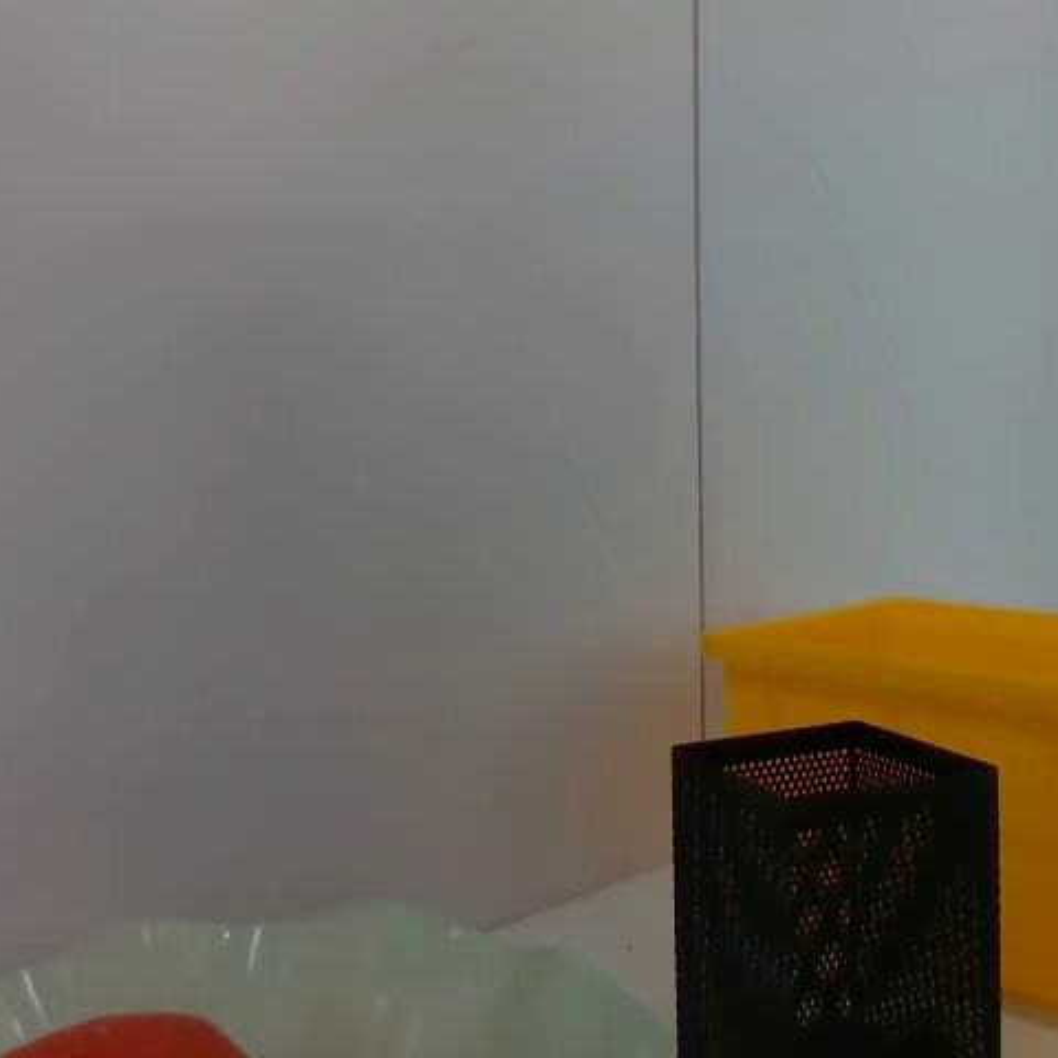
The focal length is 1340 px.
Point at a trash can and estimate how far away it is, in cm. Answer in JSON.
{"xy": [1050, 794], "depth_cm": 46.0}
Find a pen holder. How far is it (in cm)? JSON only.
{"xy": [838, 904], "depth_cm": 36.7}
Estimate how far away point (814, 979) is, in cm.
36.6
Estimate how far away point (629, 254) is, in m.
0.605
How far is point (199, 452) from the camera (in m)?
0.462
